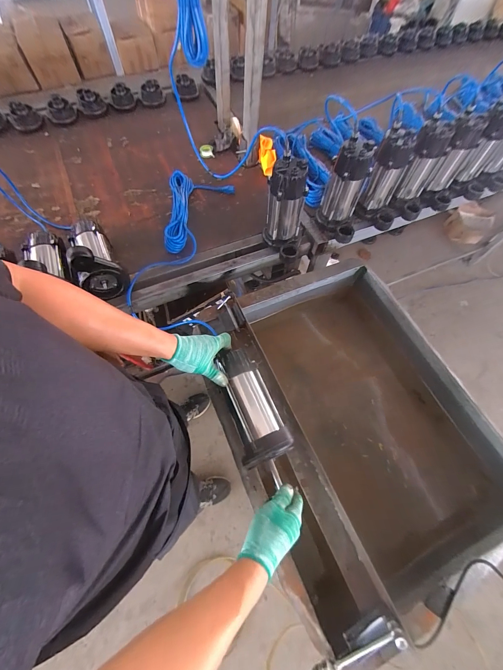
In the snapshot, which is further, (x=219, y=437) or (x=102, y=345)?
(x=219, y=437)

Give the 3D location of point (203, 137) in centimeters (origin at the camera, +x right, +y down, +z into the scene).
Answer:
(-20.5, -85.2, 112.8)

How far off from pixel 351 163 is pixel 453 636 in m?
1.718

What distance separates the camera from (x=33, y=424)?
0.209 m

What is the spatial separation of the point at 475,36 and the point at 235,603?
8.137ft

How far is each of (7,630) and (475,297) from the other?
2.134 meters

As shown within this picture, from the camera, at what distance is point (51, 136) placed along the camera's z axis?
1.009 m

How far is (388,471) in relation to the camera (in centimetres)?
72.3

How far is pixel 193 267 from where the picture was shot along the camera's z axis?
2.617 ft

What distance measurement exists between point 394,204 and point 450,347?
1085 mm

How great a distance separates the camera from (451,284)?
1.731 m

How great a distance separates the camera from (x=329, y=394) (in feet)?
2.665

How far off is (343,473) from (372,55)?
196.0cm

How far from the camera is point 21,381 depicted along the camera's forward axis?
20.8cm

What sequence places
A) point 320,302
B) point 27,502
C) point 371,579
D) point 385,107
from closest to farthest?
point 27,502 → point 371,579 → point 320,302 → point 385,107

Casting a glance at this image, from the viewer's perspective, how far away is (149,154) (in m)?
0.985

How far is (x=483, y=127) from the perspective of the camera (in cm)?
73.5

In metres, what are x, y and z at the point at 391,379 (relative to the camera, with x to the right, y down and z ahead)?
(0.459, 0.146, 0.861)

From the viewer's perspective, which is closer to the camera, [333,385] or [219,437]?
[333,385]

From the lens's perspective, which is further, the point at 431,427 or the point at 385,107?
the point at 385,107

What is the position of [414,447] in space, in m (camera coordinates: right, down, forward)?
(0.490, 0.338, 0.786)

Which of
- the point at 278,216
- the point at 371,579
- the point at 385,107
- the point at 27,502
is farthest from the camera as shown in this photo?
the point at 385,107

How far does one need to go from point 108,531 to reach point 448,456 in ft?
2.784
